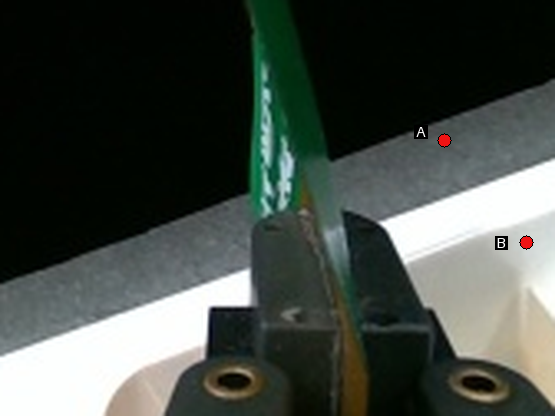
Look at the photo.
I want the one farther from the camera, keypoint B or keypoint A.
keypoint A
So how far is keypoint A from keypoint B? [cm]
100.7 centimeters
